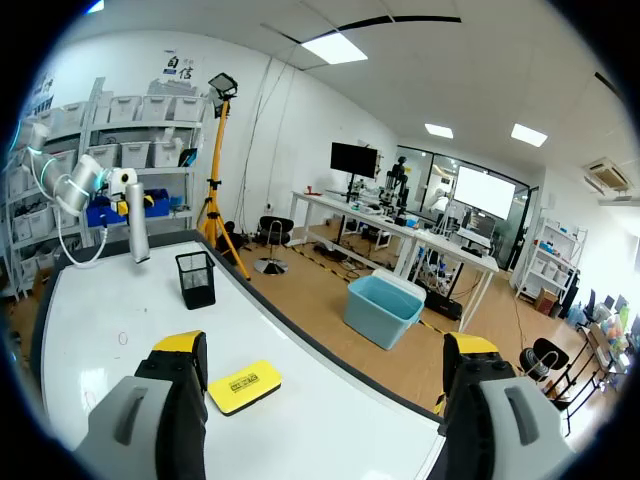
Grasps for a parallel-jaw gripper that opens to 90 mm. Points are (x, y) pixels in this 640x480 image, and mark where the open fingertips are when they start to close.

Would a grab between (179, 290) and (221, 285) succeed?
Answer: No

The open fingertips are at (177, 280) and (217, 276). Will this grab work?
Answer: Yes

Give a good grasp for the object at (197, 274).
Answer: [[179, 283], [214, 270]]

